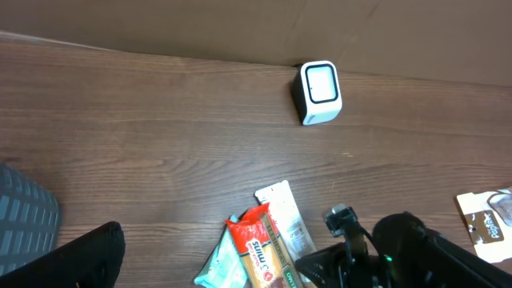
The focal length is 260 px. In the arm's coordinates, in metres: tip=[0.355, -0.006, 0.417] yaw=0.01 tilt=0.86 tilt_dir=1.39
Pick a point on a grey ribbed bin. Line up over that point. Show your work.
Grey ribbed bin: pixel (30, 221)
Going straight down, the gripper lands at: (205, 246)
Gap right in the picture ≈ -0.246 m
Gap up in the picture ≈ 0.027 m
Picture right, in the arm's axes = (cos(yaw), sin(yaw)) = (cos(0.01), sin(0.01)) = (1.000, 0.010)
Picture up, in the arm's axes = (-sin(yaw), cos(yaw)) = (-0.010, 1.000)
Move = gap right * picture right + gap up * picture up = -0.246 * (1.000, 0.010) + 0.027 * (-0.010, 1.000) = (-0.246, 0.025) m
Goal = tip + move = (0.355, -0.006) + (-0.246, 0.025) = (0.109, 0.019) m
Distance to move = sqrt((-0.246)^2 + 0.025^2) = 0.247 m
Lined up before the move (within 0.02 m)? 0.247 >= 0.02, so no
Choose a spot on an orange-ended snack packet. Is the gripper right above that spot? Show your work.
Orange-ended snack packet: pixel (266, 258)
Going straight down, the gripper lands at: (205, 246)
Gap right in the picture ≈ 0.103 m
Gap up in the picture ≈ -0.019 m
Picture right, in the arm's axes = (cos(yaw), sin(yaw)) = (cos(0.01), sin(0.01)) = (1.000, 0.010)
Picture up, in the arm's axes = (-sin(yaw), cos(yaw)) = (-0.010, 1.000)
Move = gap right * picture right + gap up * picture up = 0.103 * (1.000, 0.010) + (-0.019) * (-0.010, 1.000) = (0.103, -0.018) m
Goal = tip + move = (0.355, -0.006) + (0.103, -0.018) = (0.458, -0.024) m
Distance to move = sqrt(0.103^2 + (-0.018)^2) = 0.105 m
Lined up (within 0.02 m)? 0.105 >= 0.02, so no
